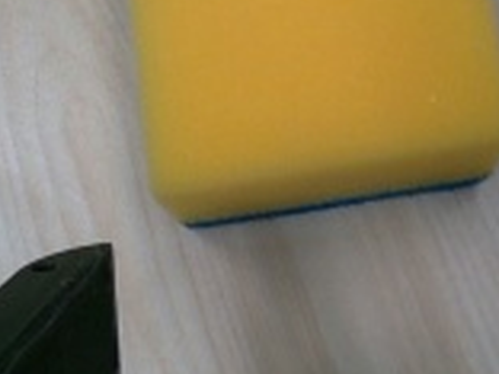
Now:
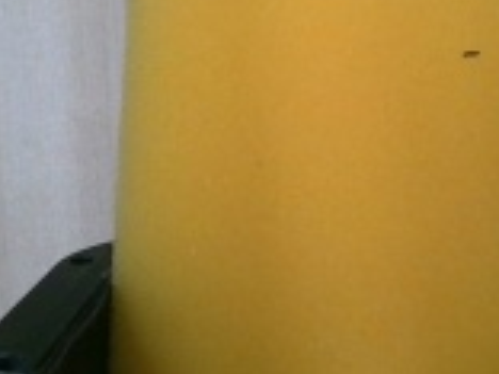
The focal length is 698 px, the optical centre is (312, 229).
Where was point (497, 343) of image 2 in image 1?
out of view
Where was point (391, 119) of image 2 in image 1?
out of view
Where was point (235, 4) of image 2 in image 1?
out of view
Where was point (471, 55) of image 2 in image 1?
out of view
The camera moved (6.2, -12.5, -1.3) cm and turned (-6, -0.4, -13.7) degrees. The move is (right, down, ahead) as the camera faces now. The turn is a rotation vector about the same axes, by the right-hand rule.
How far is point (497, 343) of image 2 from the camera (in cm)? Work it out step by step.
In image 1: out of view, so can't triangulate
Depth ≈ 7.7 cm
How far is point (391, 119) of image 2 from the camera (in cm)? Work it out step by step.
In image 1: out of view, so can't triangulate
Depth ≈ 7.8 cm
